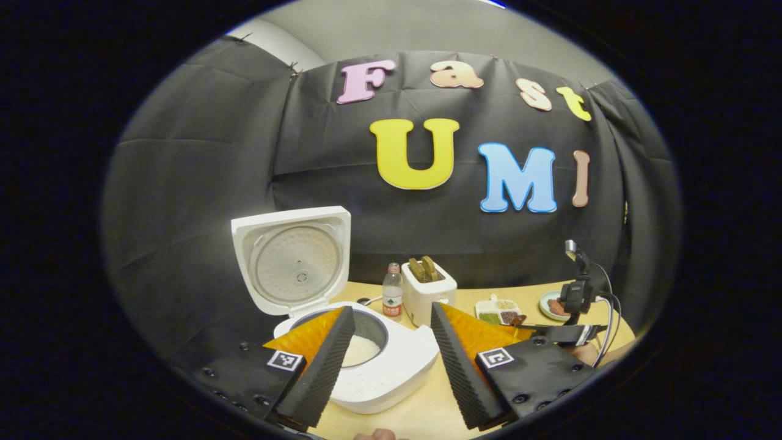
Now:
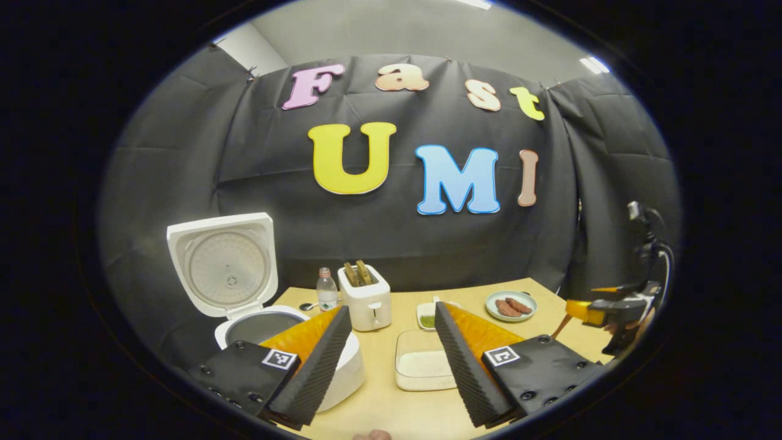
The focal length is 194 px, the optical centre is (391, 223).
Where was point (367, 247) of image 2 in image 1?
[431, 243]
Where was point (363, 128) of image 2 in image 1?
[426, 124]
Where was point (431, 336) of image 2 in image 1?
hidden
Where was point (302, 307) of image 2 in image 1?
[360, 302]
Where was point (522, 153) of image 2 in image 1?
[575, 153]
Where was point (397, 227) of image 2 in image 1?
[462, 224]
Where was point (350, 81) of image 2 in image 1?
[404, 77]
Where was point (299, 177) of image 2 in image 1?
[361, 171]
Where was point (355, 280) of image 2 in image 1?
[422, 276]
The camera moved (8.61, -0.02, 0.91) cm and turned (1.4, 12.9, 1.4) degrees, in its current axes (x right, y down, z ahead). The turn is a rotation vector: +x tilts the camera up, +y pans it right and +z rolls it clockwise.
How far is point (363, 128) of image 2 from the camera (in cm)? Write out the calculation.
Same point in image 1: (426, 124)
Lens distortion: too large to triangulate
Depth ≈ 70.2 cm
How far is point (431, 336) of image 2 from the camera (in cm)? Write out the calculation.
Same point in image 1: hidden, so can't triangulate
Depth ≈ 50.5 cm
